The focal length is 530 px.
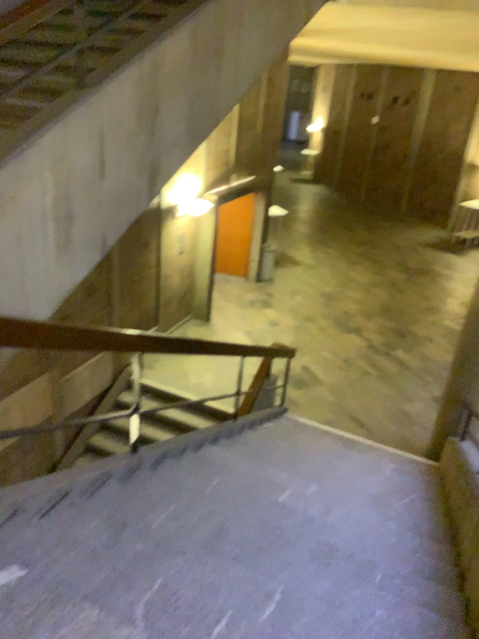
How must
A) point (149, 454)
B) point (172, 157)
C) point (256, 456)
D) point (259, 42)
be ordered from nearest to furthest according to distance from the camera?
point (172, 157), point (149, 454), point (259, 42), point (256, 456)

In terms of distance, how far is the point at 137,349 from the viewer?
2.71 m

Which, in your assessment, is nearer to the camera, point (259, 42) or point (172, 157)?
point (172, 157)

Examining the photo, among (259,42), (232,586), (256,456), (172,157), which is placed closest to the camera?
(232,586)

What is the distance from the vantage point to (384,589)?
2.54 metres

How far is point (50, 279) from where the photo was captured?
245 centimetres

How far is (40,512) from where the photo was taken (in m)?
2.31

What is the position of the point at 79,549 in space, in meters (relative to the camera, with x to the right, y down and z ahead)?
(-0.64, 0.96, 2.17)

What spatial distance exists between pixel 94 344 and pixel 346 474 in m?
2.79

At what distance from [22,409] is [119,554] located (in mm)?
732

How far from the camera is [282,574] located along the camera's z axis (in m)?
2.39

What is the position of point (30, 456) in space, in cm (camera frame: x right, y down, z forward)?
(-95, 65, 242)

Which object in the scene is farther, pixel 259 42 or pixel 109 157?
pixel 259 42

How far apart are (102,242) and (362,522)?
235 cm

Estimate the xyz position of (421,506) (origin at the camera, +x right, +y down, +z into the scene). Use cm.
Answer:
(142, 151, 415)

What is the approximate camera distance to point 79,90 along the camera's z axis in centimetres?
249

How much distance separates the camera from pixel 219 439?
4.46 m

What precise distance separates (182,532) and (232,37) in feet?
9.90

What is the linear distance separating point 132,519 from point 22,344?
1.03 meters

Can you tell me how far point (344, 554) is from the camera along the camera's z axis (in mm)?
2814

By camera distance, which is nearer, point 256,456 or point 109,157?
point 109,157

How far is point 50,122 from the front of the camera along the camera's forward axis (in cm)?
228

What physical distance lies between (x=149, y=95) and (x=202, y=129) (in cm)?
70
